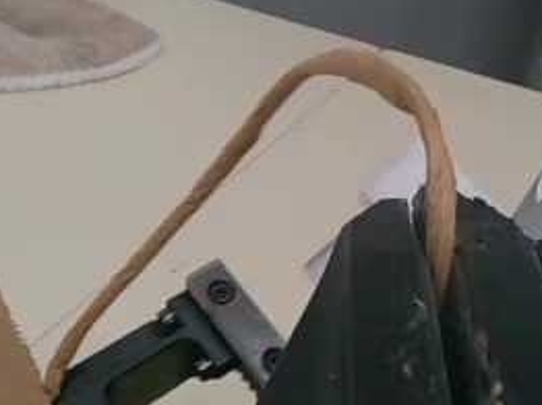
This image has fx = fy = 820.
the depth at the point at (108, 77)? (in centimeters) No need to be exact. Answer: 65 centimeters
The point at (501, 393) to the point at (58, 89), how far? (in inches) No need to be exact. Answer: 23 inches
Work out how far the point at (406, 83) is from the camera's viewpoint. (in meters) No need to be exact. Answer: 0.10 meters
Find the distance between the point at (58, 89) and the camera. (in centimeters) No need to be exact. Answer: 62 centimeters
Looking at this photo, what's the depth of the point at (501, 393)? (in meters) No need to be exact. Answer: 0.06 meters
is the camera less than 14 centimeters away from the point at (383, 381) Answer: Yes
